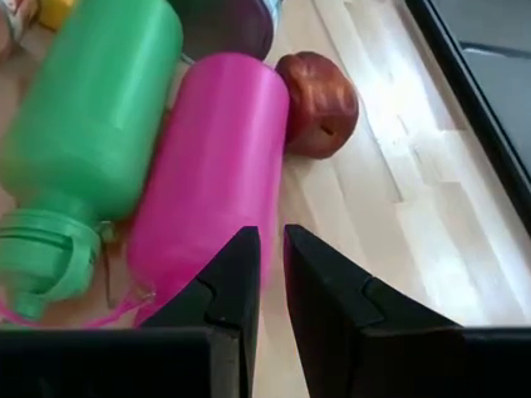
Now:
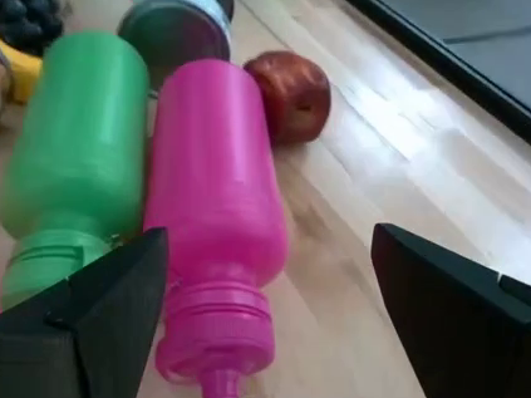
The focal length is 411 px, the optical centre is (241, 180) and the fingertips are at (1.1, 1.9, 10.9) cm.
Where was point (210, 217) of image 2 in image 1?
[202, 234]
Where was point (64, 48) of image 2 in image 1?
out of view
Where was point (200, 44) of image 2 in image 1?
[244, 21]
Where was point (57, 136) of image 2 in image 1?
[73, 107]
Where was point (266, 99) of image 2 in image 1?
[292, 109]
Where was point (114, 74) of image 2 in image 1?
[145, 44]
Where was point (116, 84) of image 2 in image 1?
[144, 57]
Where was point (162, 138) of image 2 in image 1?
[178, 131]
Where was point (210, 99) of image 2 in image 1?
[236, 106]
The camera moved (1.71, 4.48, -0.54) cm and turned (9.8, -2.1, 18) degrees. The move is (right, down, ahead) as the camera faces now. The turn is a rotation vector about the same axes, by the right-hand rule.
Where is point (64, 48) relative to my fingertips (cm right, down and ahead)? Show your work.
Same point in image 1: out of view, so can't triangulate
Estimated depth ~ 25.2 cm
Right of the camera ~ -11.0 cm
Down from the camera ~ -8.2 cm
Offset = (right, down, depth) - fingertips = (-11.0, -8.2, 25.2) - (1.1, 1.9, 10.9) = (-12.1, -10.1, 14.3) cm
Is that point where the fingertips would close? no
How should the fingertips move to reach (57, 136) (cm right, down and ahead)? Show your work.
Same point in image 1: (73, 107)
Lens distortion: small
With the camera's turn undone = (73, 107) rotated by (-9.8, 2.1, -18) degrees = (88, 229)
Shift in y = 229 - 136 = 93 px
Pixels from centre = 229 - 180 = 49 px
Depth = (focal length * move down - pixels from centre * move ahead) / shift = (411 * 4.48 - 49 * (-0.54)) / 93 = (1841.28 - (-26.46)) / 93 = 1867.74 / 93 = 20.1 cm
Right of the camera = (x - centre x) * depth / focal length = (57 - 241) * 20.1 / 411 = -9.0 cm
Down from the camera = (y - centre y) * depth / focal length = (136 - 180) * 20.1 / 411 = -2.2 cm
Offset = (right, down, depth) - fingertips = (-9.0, -2.2, 20.1) - (1.1, 1.9, 10.9) = (-10.1, -4.1, 9.2) cm
Is that point where the fingertips would close? no
